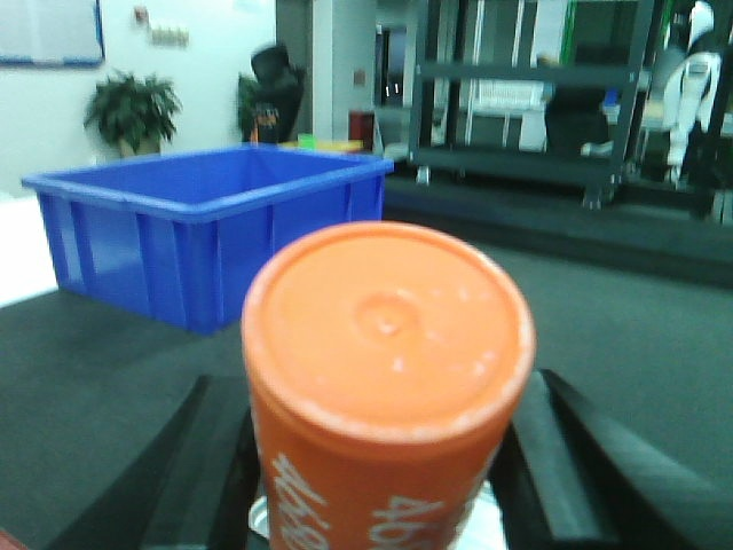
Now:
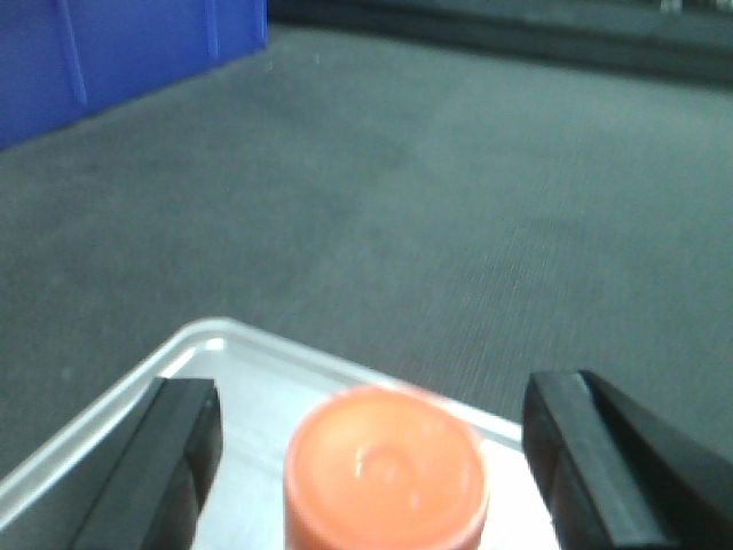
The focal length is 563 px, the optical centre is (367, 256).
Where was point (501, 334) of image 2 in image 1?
hidden
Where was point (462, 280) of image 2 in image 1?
hidden
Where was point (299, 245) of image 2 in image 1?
hidden
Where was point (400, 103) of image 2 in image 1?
hidden
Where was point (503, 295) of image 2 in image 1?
hidden
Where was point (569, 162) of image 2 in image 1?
[583, 348]
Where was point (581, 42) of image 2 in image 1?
[610, 251]
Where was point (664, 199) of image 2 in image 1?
[643, 378]
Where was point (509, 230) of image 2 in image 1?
hidden
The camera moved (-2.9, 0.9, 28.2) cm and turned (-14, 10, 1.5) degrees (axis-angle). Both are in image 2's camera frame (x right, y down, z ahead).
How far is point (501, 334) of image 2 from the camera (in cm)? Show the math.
Match in image 1: hidden, so can't triangulate
Depth ≈ 29.0 cm
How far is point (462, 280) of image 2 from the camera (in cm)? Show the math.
Match in image 1: hidden, so can't triangulate
Depth ≈ 32.8 cm
